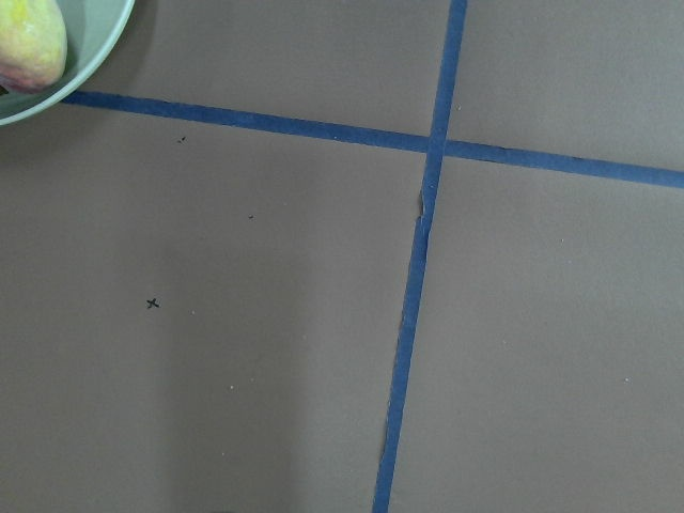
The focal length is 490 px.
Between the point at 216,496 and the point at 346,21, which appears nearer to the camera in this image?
the point at 346,21

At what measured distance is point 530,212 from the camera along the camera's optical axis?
1.027 ft

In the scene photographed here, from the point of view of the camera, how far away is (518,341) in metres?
0.319

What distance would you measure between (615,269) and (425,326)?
0.412 feet

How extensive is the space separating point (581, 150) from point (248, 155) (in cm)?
21.0

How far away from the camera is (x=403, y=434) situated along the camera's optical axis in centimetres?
32.4

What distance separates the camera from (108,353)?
1.064 feet

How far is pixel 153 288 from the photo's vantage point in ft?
1.052

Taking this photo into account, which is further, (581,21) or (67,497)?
(67,497)

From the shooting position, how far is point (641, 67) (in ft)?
1.005

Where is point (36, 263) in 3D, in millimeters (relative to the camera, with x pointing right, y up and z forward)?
(-199, -6, 321)

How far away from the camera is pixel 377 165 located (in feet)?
1.026

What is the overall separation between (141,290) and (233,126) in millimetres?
121

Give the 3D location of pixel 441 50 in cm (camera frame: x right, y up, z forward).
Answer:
(6.1, 12.7, 30.8)

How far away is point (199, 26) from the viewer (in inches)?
12.16

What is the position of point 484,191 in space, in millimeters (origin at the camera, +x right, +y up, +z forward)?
(89, 40, 313)

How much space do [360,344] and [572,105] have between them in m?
0.201

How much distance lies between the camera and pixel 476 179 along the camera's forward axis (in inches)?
12.30

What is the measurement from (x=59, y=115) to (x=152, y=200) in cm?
7.9

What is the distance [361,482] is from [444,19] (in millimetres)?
302

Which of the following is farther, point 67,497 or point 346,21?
point 67,497
